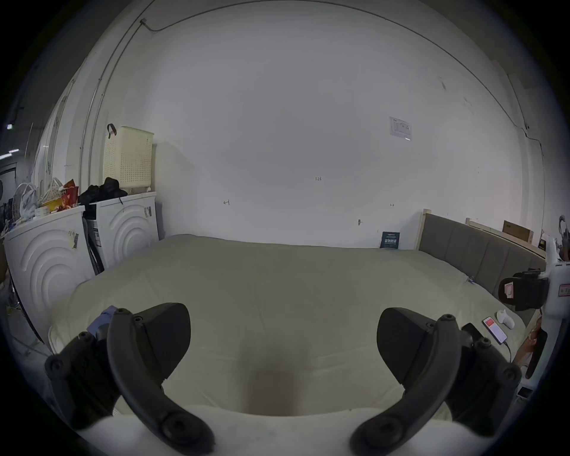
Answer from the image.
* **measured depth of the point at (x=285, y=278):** 70.1 cm
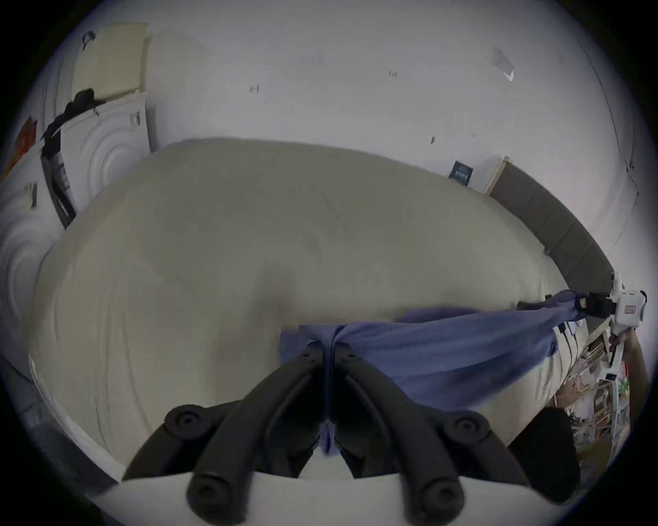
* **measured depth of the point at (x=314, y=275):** 26.1 cm
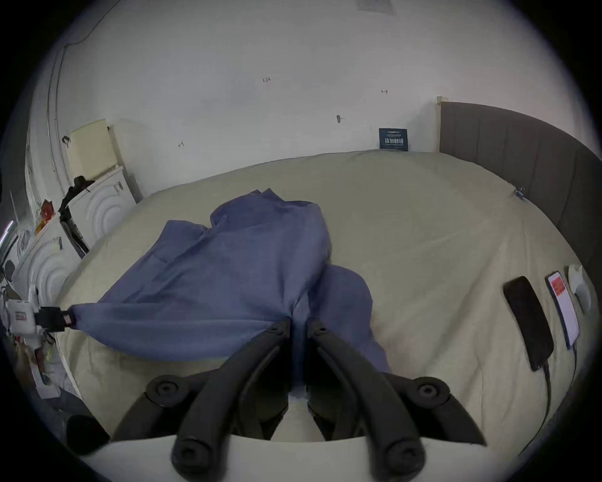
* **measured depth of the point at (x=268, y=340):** 8.0 cm
